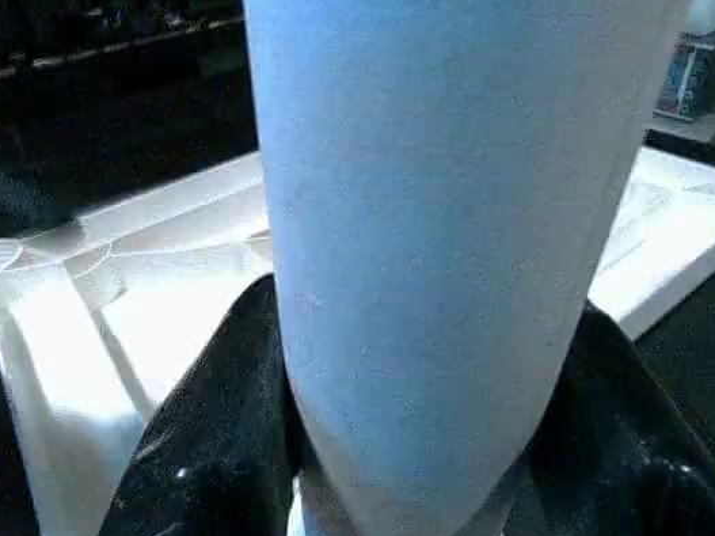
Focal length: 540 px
In this image, the depth of the spot at pixel 413,258 is roughly 55 millimeters.
Between the leg at 441,194 and the spot at pixel 73,501, the one more in the foreground is the leg at 441,194.
The camera's distance to the spot at pixel 607,407 comes out to 71 millimeters.
Of the spot at pixel 69,500 and the spot at pixel 213,364, the one farther from the camera is the spot at pixel 69,500.
The camera is separated from the spot at pixel 390,345 by 62 millimeters.
Looking through the camera, the spot at pixel 383,323 is about 60 millimeters away.
The real-world distance between the spot at pixel 390,345 and the leg at 441,194 is approximately 20 millimeters.
The actual distance between the spot at pixel 69,500 and the spot at pixel 607,407 is close to 236 millimeters.
